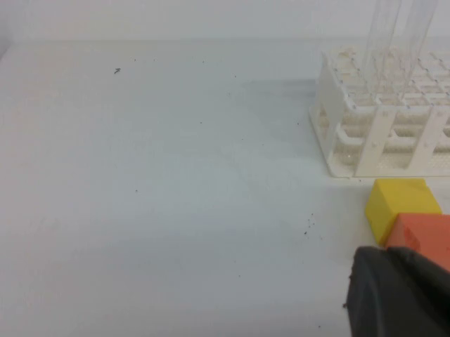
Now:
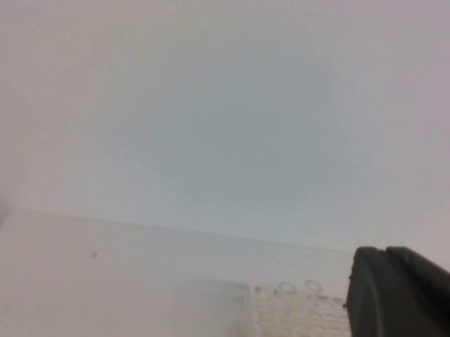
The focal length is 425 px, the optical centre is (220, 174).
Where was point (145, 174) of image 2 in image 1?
out of view
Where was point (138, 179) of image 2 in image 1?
out of view
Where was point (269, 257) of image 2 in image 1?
[305, 43]
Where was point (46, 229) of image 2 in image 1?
[31, 56]
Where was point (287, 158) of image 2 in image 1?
out of view
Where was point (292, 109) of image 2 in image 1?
out of view
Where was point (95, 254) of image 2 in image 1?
[92, 68]
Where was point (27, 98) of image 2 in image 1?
out of view
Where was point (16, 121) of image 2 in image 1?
out of view
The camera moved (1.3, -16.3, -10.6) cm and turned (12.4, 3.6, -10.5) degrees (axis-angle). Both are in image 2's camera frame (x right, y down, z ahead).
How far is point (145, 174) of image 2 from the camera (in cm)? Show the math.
In image 1: out of view, so can't triangulate
Depth by eye ≈ 64.3 cm
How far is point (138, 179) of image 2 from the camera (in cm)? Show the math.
In image 1: out of view, so can't triangulate
Depth by eye ≈ 64.7 cm
